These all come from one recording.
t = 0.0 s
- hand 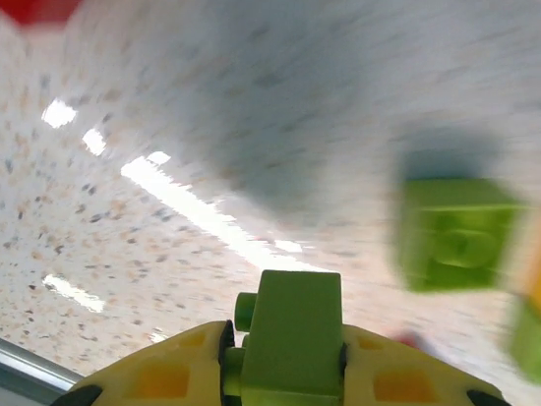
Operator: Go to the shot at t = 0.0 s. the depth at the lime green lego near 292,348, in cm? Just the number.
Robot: 7.2
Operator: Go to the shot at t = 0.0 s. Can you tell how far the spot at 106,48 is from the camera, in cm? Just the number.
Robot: 10.5
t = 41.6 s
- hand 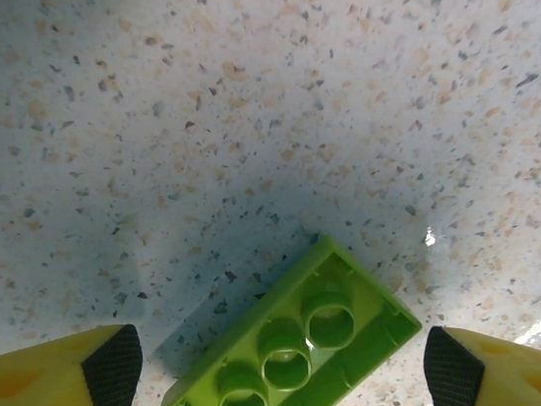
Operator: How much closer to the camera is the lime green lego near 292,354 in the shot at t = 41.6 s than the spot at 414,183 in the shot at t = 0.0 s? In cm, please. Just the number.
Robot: 2.5
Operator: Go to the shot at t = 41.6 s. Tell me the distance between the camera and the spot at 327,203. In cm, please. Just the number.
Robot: 9.8
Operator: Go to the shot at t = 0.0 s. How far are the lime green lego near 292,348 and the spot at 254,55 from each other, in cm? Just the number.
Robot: 7.8
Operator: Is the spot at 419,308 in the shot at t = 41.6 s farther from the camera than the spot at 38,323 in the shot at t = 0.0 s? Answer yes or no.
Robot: no
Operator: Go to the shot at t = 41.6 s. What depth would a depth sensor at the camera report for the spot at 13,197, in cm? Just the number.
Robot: 9.5
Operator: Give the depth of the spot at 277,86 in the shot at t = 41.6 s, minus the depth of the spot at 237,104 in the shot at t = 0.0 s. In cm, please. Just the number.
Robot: -2.3
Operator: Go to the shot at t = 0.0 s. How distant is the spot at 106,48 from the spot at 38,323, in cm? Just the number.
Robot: 10.9
